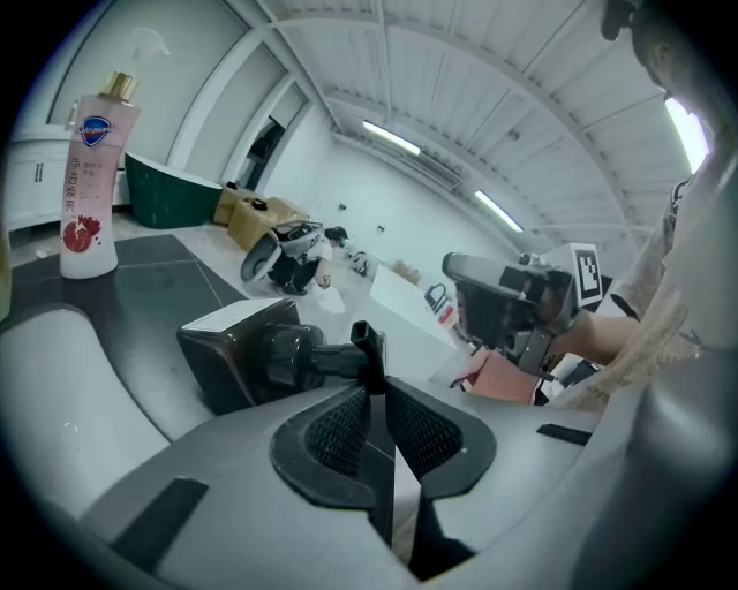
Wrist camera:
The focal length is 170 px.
> Estimate depth: pixel (x=465, y=216).
3.85 m
> Tell me if pixel (x=307, y=143) is farther away than pixel (x=486, y=339).
Yep
> Compute the depth of pixel (x=386, y=210) in camera coordinates.
4.04 m
> How far is pixel (x=533, y=358) from where the picture was taken?
0.14 m
> Along the viewing direction, how far away is pixel (x=506, y=210)?
2.84 m
> Distance of pixel (x=250, y=160) from the lens?
2.42 m
